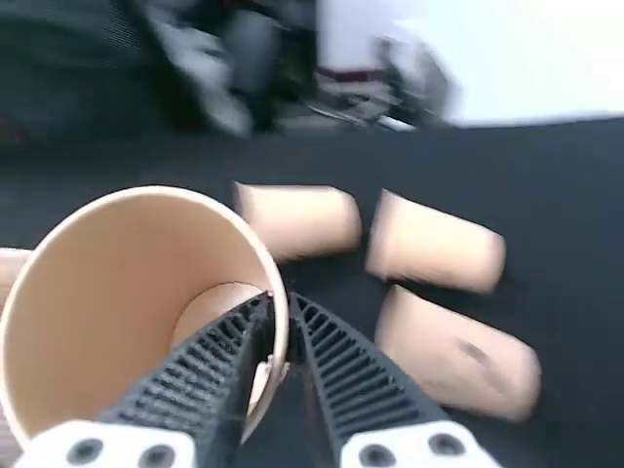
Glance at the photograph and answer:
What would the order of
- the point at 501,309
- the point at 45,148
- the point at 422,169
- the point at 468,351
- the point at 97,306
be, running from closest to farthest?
the point at 97,306
the point at 468,351
the point at 501,309
the point at 422,169
the point at 45,148

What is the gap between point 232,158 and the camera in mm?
490

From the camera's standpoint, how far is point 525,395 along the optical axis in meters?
0.305

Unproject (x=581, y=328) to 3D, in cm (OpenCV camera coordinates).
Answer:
(21.3, 7.8, 34.4)

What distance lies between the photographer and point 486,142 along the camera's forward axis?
47.7 cm

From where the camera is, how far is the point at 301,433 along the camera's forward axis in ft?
1.018

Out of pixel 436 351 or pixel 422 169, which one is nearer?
pixel 436 351

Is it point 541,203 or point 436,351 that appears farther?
point 541,203

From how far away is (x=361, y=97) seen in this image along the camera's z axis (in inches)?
62.86

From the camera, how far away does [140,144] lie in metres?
0.515

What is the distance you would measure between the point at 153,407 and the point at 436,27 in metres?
1.246

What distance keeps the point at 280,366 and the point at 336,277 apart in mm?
271

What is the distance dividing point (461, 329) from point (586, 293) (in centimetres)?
13.3

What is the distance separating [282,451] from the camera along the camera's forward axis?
304 millimetres

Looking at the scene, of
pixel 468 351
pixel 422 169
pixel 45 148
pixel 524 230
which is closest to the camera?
pixel 468 351

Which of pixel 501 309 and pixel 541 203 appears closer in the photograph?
pixel 501 309

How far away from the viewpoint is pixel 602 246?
38.7 centimetres

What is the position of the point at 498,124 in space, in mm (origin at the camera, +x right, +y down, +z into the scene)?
(213, -115, 494)

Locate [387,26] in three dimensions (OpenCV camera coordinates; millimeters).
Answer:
(279, -692, 1531)

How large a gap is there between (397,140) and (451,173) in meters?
0.072

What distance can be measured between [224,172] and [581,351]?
36.2 centimetres

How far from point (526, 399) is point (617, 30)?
1.819ft

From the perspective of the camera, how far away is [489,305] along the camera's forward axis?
0.361 m
